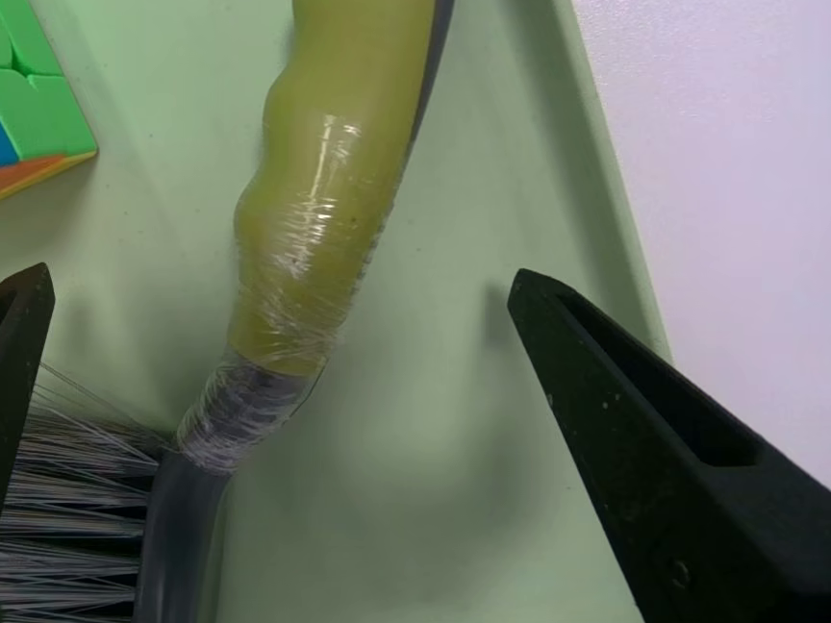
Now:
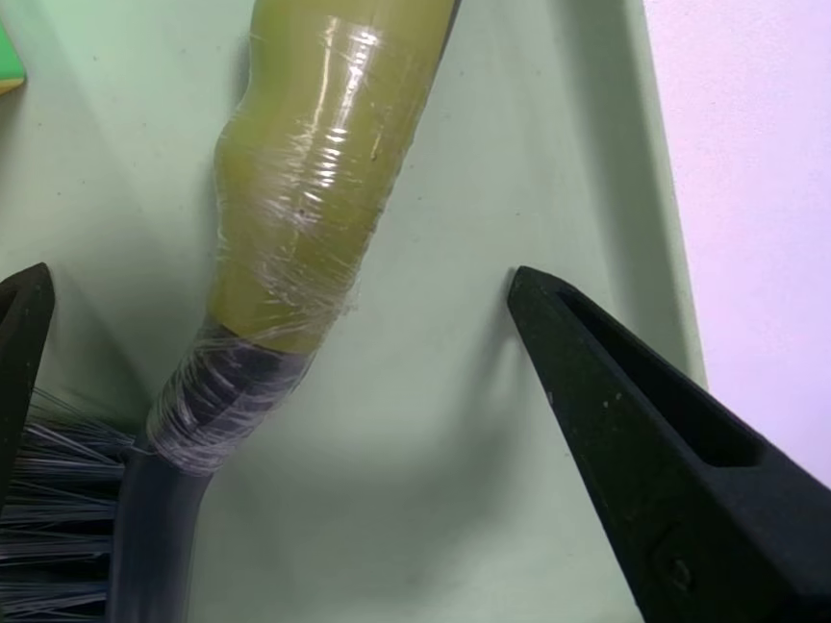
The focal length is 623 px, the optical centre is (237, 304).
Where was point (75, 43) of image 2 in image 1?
[137, 124]
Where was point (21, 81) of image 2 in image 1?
[94, 153]
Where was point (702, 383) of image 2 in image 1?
hidden
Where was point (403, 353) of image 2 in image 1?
[409, 385]
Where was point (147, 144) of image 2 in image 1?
[191, 202]
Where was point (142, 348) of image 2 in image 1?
[185, 369]
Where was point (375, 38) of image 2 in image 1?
[357, 131]
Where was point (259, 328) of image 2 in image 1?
[263, 353]
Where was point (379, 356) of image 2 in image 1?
[388, 386]
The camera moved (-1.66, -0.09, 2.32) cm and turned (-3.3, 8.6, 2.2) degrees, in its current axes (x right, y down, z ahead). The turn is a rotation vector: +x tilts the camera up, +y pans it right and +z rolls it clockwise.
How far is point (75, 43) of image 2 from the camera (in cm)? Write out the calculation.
Match in image 1: (137, 124)
Lens distortion: small
Without the rotation = (137, 124) rotated by (3.3, -8.6, -2.2) degrees = (27, 83)
Shift in x = 27 - 75 = -48 px
Pixels from centre = 27 - 237 = -210 px
Depth = (focal length * move right - pixels from centre * move ahead) / shift = (623 * (-1.66) - (-210) * 2.32) / (-48) = (-1034.18 - (-487.2)) / (-48) = -546.98 / (-48) = 11.4 cm
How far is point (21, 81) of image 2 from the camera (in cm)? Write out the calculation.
Match in image 1: (94, 153)
Lens distortion: small
Without the rotation = (94, 153) rotated by (3.3, -8.6, -2.2) degrees = (-19, 114)
Shift in x = -19 - 21 = -40 px
Pixels from centre = -19 - 237 = -256 px
Depth = (focal length * move right - pixels from centre * move ahead) / shift = (623 * (-1.66) - (-256) * 2.32) / (-40) = (-1034.18 - (-593.92)) / (-40) = -440.26 / (-40) = 11.0 cm
